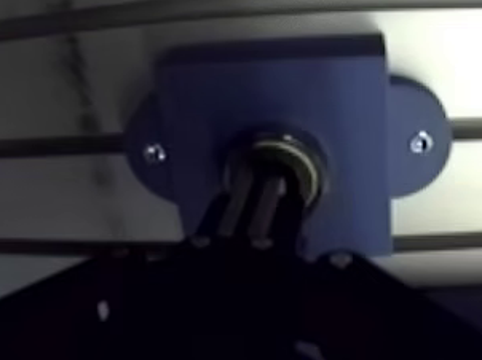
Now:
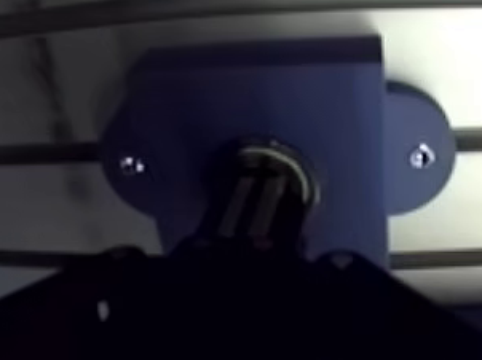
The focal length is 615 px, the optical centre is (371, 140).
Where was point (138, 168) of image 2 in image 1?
[160, 157]
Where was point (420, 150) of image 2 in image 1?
[420, 137]
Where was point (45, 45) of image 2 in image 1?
[76, 43]
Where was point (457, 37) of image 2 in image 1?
[452, 35]
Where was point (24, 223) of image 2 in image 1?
[49, 212]
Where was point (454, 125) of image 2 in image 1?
[450, 115]
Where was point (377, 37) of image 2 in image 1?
[380, 35]
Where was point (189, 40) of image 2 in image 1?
[209, 39]
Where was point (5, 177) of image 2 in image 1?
[32, 168]
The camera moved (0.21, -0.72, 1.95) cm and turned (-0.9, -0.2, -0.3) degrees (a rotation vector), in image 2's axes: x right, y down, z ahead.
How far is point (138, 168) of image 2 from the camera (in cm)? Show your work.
Same point in image 1: (160, 157)
Lens distortion: too large to triangulate
Estimated depth ≈ 19.5 cm
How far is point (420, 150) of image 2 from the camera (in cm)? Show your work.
Same point in image 1: (420, 137)
Lens distortion: small
Without the rotation = (420, 137) rotated by (0.9, 0.2, 0.3) degrees = (422, 128)
Disparity in y = 128 − 150 = -22 px
Pixels from centre = 128 − 140 = -12 px
Depth = (focal length × move down − pixels from centre × move ahead) ÷ disparity = (615 × (-0.72) − (-12) × 1.95) ÷ (-22) = (-442.8 − (-23.4)) ÷ (-22) = -419.4 ÷ (-22) = 19.1 cm
